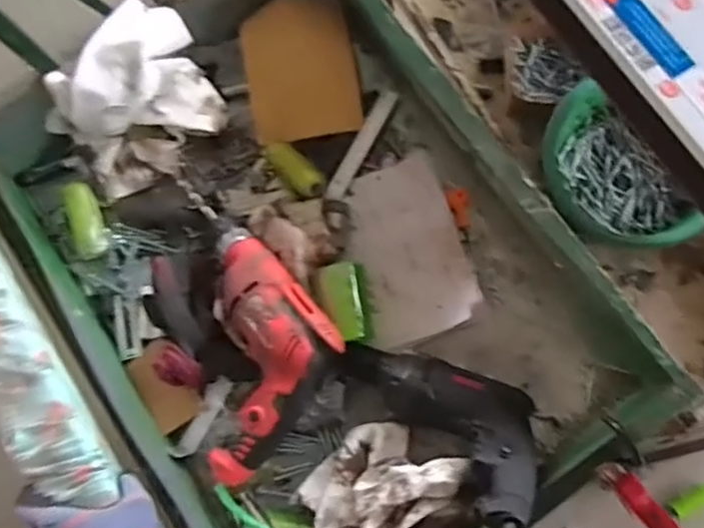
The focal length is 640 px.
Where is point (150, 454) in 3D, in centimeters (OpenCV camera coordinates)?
(-19.7, 19.0, 65.4)

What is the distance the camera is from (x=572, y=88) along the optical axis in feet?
2.752

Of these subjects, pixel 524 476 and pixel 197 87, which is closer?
pixel 524 476

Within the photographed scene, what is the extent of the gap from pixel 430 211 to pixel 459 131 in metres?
0.098

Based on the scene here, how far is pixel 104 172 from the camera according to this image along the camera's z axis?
0.798 meters

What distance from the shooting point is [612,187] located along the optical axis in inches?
31.37

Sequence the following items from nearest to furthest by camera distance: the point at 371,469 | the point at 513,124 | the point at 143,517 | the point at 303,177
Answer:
the point at 143,517 → the point at 371,469 → the point at 303,177 → the point at 513,124

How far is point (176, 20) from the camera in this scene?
76.8 cm

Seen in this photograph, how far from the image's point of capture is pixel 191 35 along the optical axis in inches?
30.77

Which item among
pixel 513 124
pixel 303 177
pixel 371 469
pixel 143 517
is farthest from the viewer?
pixel 513 124

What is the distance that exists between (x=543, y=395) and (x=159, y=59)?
1.886 ft

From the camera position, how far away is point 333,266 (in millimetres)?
709

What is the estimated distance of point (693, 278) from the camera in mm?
791

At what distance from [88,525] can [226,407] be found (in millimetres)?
219

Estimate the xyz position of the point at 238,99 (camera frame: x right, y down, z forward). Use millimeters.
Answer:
(-133, -197, 804)

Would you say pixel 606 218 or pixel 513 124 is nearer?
pixel 606 218

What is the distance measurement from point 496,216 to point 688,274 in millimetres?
271

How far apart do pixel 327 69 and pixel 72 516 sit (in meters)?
0.639

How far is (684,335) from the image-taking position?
0.755m

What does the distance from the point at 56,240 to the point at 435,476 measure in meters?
0.534

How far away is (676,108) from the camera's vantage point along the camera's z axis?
527 millimetres

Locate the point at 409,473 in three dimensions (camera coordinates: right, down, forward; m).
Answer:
(0.057, 0.204, 0.610)
